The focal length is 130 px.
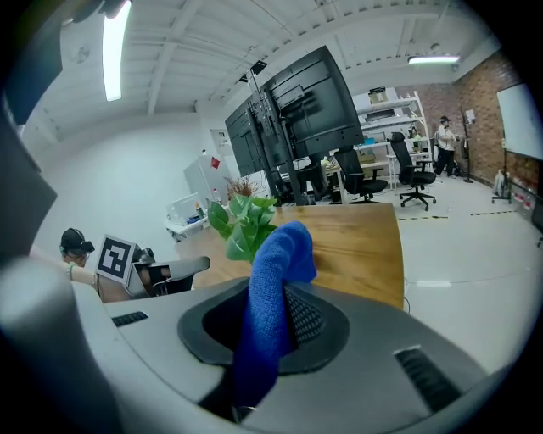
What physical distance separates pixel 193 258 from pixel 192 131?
2668 mm

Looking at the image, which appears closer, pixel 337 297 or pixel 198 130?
pixel 337 297

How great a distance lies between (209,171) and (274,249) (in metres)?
1.927

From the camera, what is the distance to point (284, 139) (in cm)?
74.9

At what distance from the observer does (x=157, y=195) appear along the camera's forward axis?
1590mm

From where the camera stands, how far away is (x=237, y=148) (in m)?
1.223

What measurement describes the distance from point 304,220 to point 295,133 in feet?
2.165

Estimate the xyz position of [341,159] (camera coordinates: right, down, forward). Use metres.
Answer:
(1.080, -0.844, 1.674)

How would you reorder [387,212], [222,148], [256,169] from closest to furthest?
1. [387,212]
2. [256,169]
3. [222,148]

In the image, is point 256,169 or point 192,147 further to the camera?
point 192,147

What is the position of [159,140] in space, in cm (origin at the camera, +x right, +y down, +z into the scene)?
(-180.5, -125.1, 153.3)

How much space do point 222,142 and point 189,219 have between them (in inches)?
72.87

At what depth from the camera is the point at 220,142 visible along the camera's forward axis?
2209 mm

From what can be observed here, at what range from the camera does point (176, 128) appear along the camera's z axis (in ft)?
5.602

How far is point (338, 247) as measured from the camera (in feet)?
0.967

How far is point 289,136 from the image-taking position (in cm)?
79.7

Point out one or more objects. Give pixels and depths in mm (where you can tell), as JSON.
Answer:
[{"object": "plant", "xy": [239, 223]}, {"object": "blue cloth", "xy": [270, 297], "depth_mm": 81}]

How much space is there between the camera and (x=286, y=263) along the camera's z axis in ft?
0.345
